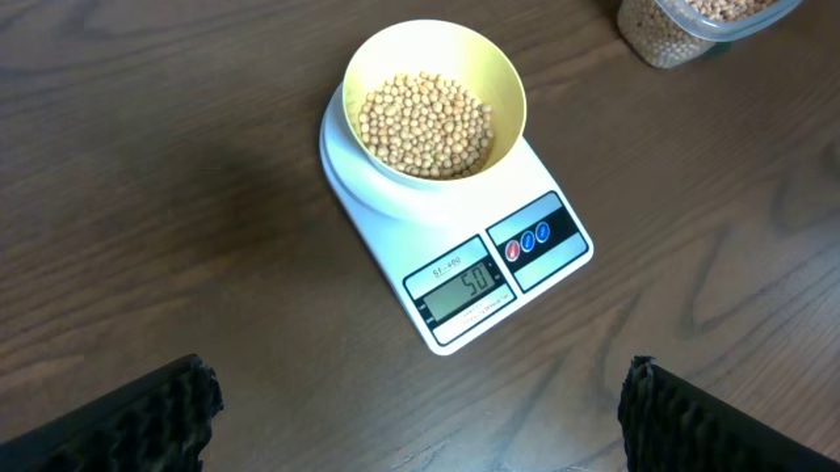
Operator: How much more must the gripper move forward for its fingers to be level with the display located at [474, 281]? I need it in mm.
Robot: Around 192mm forward.
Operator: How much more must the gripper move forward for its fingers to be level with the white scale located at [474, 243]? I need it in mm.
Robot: Around 208mm forward.
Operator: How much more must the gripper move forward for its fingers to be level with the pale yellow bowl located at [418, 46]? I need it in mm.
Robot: Around 258mm forward.
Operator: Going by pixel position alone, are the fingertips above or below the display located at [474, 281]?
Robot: The fingertips appear below the display located at [474, 281] in the photo.
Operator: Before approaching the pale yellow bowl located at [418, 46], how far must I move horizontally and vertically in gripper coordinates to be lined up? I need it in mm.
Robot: Go 4mm left and 60mm up.
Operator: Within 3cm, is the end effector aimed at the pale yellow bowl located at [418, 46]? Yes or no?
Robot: no
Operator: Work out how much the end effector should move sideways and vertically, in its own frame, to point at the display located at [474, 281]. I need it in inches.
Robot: Move the gripper 1.4in right and 3.6in down.
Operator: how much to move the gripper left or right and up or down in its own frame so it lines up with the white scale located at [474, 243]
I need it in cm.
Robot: The gripper should go 3.7cm right and 7.0cm down.
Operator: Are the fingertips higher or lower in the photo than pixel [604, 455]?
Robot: The fingertips are higher in the photo.
